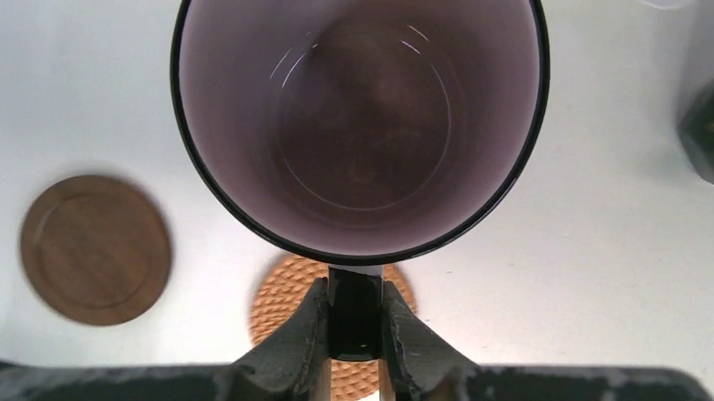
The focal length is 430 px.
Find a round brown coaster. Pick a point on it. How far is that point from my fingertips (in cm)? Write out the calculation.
Where the fingertips would meet: pixel (357, 290), depth ≈ 14.9 cm
Round brown coaster: pixel (94, 237), depth ≈ 25.0 cm
Ahead = object depth − fingertip depth = 25.0 − 14.9 = 10.1 cm
Right of the fingertips ≈ -15.6 cm
Down from the fingertips ≈ -1.9 cm
Straight-line distance = √(ahead² + right² + down²) = √(10.1² + (-15.6)² + (-1.9)²) = 18.7 cm
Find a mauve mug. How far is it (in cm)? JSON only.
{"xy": [360, 106], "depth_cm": 17.1}
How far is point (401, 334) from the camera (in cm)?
9.5
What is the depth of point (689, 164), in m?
0.246
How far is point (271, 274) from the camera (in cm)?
25.2
